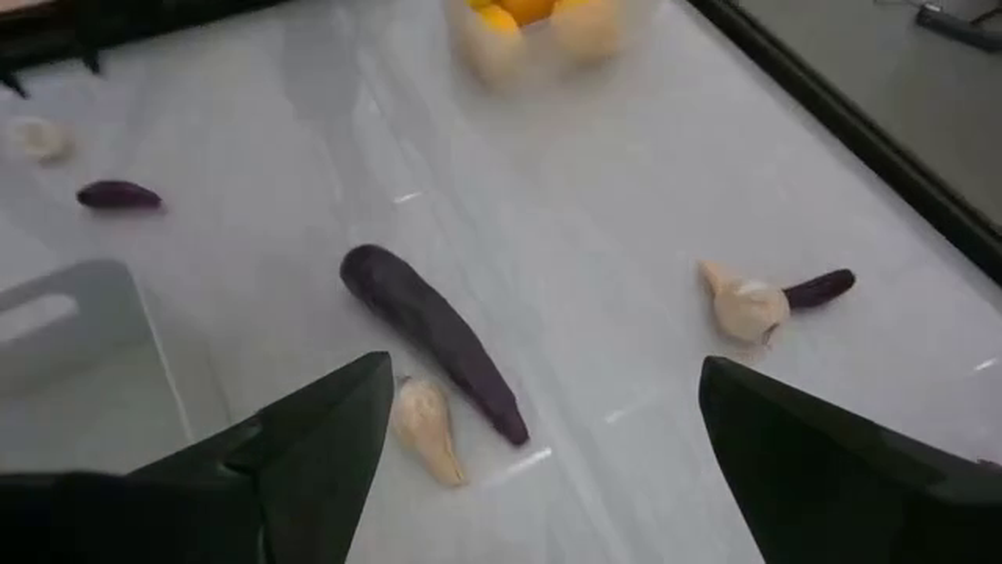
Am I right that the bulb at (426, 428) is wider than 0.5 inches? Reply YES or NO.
YES
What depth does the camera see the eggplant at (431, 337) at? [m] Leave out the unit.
0.310
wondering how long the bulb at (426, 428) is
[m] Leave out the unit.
0.059
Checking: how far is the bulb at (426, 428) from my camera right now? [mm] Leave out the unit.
283
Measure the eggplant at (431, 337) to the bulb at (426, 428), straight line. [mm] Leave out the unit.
55
